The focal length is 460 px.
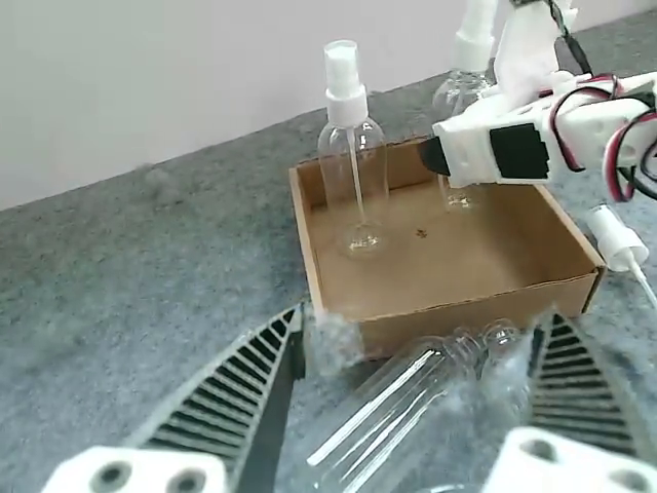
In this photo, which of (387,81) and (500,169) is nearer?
(500,169)

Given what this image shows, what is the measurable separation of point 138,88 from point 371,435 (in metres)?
0.346

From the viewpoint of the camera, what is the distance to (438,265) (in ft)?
1.014

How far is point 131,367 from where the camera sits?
0.289 meters

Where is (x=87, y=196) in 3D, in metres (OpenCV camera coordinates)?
(-0.223, -0.046, 0.432)

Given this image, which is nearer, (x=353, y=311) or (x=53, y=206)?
(x=353, y=311)

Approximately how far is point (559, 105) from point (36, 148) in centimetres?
42.0

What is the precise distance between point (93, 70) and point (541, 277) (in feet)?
1.249

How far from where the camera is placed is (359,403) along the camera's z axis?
0.823ft

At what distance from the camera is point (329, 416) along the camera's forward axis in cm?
24.8

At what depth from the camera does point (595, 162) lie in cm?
17.2

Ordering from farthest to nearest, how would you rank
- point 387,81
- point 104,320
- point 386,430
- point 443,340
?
point 387,81 > point 104,320 > point 443,340 > point 386,430

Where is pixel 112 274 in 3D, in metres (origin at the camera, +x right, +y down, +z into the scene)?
(-0.163, 0.021, 0.352)

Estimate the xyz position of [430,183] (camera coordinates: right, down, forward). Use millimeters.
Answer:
(82, -50, 370)

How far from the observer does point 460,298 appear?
0.945 feet

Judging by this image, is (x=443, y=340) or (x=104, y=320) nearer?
(x=443, y=340)

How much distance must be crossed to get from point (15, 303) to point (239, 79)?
262 mm

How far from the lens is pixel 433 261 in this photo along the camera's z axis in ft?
1.026

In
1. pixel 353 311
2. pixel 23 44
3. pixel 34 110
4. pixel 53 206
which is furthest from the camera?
pixel 53 206

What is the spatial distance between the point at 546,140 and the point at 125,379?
0.262 metres

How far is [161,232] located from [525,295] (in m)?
0.277

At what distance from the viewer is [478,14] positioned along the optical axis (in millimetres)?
253

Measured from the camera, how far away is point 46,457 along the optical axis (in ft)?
0.836
